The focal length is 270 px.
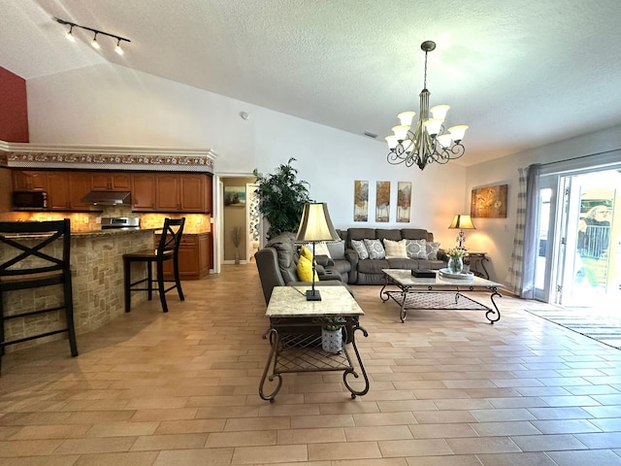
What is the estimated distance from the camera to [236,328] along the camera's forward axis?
122 inches

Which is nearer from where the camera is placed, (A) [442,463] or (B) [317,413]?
(A) [442,463]

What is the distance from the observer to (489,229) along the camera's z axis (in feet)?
17.3

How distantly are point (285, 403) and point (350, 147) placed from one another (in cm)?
530

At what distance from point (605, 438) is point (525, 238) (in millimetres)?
3407

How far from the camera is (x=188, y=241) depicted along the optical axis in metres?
5.29

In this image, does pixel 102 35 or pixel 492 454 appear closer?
pixel 492 454

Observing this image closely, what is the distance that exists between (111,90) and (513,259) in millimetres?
8321

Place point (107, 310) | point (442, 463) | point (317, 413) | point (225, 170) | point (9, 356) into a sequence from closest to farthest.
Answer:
point (442, 463) → point (317, 413) → point (9, 356) → point (107, 310) → point (225, 170)

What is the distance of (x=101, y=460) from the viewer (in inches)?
55.4

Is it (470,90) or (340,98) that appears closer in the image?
(470,90)

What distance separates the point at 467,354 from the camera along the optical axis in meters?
2.58

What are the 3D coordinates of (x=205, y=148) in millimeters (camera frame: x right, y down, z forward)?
(-2186, -1763, 5703)

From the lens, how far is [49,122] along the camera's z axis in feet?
18.6

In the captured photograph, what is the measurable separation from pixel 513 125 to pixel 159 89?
6.43 m

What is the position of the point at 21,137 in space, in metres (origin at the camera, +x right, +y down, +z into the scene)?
(-5.81, -1.92, 5.53)

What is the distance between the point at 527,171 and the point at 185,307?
5584mm

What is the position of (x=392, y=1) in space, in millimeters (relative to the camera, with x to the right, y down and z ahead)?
(681, -1923, 2283)

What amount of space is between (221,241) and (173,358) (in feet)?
14.7

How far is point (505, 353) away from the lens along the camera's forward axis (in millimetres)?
2605

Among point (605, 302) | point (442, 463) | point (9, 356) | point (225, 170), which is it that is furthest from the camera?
point (225, 170)

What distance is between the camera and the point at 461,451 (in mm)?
1490

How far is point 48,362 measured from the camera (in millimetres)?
2342
